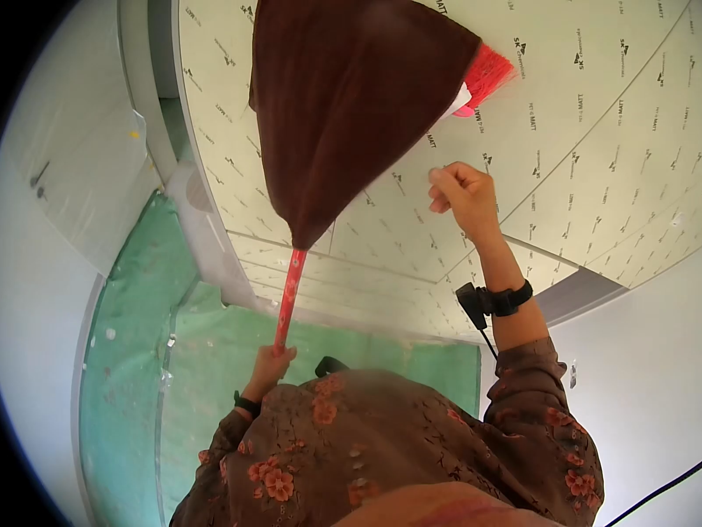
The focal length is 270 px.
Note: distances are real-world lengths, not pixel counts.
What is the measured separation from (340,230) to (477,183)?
18.16 inches

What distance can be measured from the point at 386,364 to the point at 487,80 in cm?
143.3

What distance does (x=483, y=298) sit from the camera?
0.35 m

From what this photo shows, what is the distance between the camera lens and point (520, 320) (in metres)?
0.31

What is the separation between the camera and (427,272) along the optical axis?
0.81 metres

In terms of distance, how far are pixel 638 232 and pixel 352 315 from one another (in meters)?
1.23

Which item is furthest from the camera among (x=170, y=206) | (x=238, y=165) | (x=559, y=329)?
(x=170, y=206)

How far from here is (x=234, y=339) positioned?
137.2cm

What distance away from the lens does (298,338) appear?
144.8 centimetres

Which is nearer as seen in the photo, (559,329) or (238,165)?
(238,165)

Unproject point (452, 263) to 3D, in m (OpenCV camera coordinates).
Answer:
(0.296, -0.002, 0.753)

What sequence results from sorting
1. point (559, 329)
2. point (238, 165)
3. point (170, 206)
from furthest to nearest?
point (170, 206), point (559, 329), point (238, 165)

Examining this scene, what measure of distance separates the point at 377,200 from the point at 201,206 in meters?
0.68

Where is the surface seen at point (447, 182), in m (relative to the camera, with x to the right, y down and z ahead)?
(0.117, -0.101, 0.308)

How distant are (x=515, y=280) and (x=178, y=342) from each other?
1.63 meters

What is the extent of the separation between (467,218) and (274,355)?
0.42 metres

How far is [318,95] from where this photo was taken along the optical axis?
28.5 cm

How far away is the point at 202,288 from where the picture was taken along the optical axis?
1.41 m

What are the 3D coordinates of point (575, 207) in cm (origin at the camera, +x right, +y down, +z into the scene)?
(48.1, -12.9, 42.9)

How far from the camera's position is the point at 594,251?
0.52m

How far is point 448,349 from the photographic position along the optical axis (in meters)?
1.48

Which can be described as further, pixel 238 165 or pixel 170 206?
pixel 170 206
